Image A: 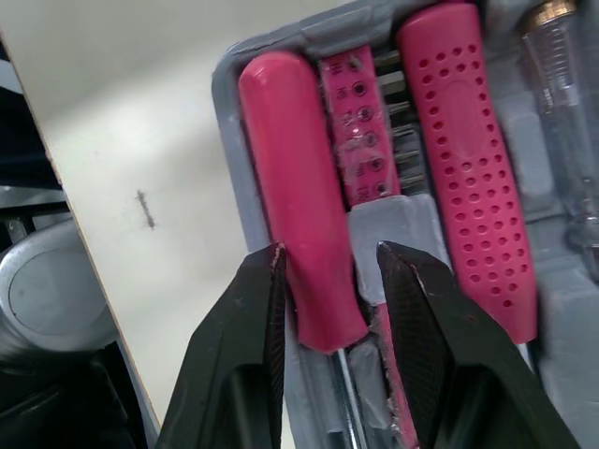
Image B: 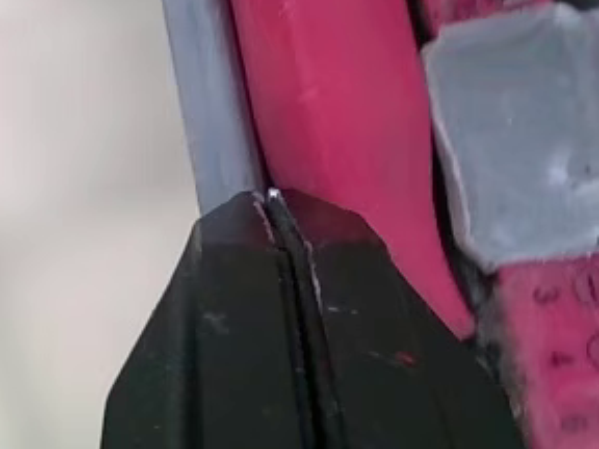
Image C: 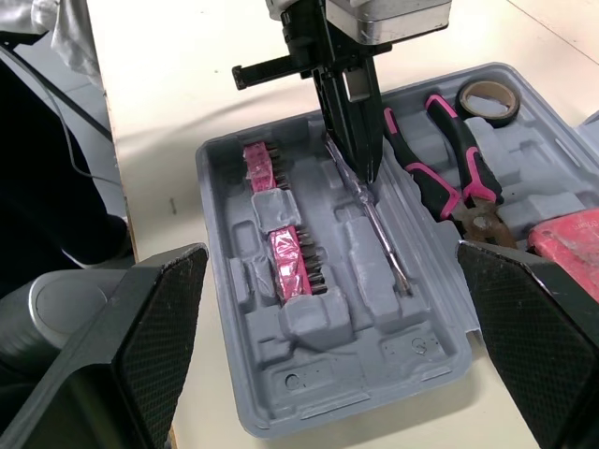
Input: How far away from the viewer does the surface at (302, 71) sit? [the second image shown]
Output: 105 mm.
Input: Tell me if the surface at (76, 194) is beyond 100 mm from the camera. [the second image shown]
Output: Yes.
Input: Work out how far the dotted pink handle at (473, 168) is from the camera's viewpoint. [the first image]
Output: 111 mm.
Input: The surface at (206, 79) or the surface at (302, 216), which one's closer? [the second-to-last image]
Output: The surface at (302, 216).
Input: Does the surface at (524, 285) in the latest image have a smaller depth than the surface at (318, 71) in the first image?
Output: Yes.
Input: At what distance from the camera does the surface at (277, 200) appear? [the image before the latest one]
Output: 96 mm.
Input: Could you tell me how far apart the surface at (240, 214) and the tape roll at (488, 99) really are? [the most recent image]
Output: 209 mm.
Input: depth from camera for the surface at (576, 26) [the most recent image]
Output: 341 mm.
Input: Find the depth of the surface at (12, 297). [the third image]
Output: 290 mm.
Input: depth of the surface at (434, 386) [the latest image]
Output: 181 mm.
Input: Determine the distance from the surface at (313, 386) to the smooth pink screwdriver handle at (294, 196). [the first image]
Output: 66 mm.
